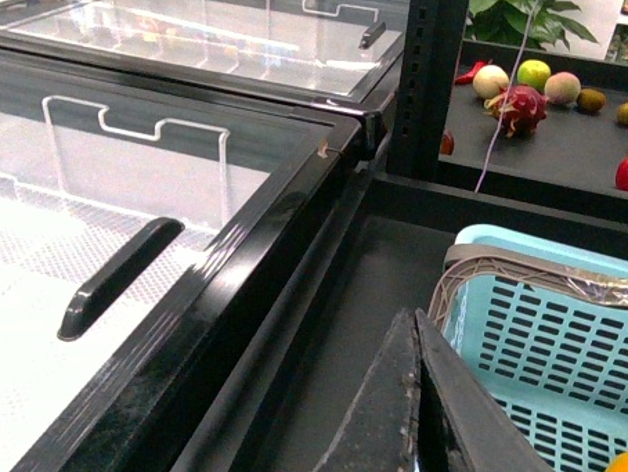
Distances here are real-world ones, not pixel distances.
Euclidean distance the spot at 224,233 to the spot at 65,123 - 19.2 inches.
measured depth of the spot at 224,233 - 23.8 inches.
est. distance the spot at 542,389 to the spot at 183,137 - 24.6 inches.
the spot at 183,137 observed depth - 34.5 inches.
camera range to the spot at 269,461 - 21.4 inches.
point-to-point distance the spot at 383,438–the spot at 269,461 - 20.3 inches.
